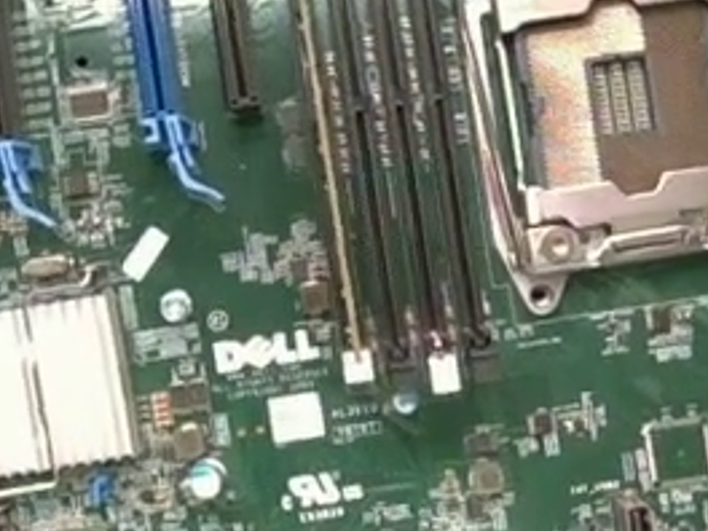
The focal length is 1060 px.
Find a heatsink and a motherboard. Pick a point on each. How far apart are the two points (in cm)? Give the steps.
Heatsink: at (38, 374), depth ≈ 26.2 cm
Motherboard: at (449, 71), depth ≈ 27.0 cm
Difference in the image plane ≈ 12.8 cm
Depth difference = 27.0 - 26.2 = 0.8 cm
Total distance = sqrt(difference in the image plane^2 + depth difference^2) = sqrt(12.8^2 + 0.8^2) = 12.8 cm
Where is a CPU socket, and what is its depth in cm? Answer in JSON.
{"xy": [620, 49], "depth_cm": 26.9}
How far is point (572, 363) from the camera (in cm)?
27.3
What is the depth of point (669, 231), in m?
0.27
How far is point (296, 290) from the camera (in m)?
0.27
